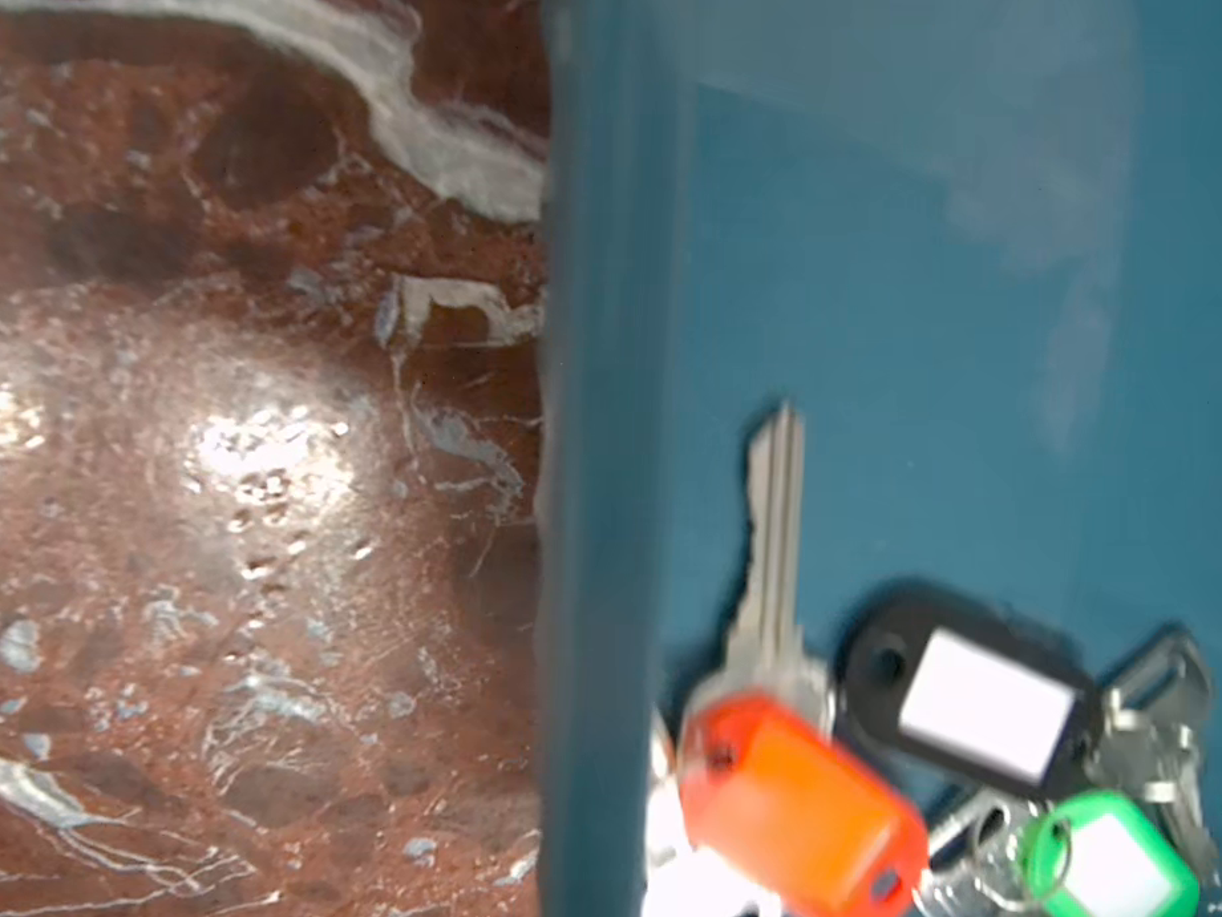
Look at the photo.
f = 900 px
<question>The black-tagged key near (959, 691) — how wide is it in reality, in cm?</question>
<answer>2.4 centimetres</answer>
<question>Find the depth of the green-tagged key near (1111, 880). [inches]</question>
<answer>6.1 inches</answer>
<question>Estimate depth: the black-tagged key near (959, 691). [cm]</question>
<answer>13.5 centimetres</answer>
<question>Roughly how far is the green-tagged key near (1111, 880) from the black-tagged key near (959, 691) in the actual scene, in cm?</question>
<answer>5.2 centimetres</answer>
